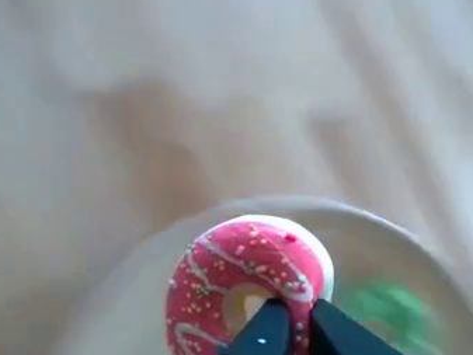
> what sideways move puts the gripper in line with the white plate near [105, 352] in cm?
7.2 centimeters left
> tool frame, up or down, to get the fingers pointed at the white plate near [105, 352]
Down
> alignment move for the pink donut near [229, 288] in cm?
1.8 centimeters left, then 0.8 centimeters up
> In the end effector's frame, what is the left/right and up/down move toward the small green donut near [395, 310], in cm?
4.9 centimeters right, then 4.5 centimeters down
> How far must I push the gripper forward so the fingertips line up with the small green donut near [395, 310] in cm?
Approximately 8.1 centimeters
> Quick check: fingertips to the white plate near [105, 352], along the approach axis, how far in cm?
Approximately 5.6 centimeters
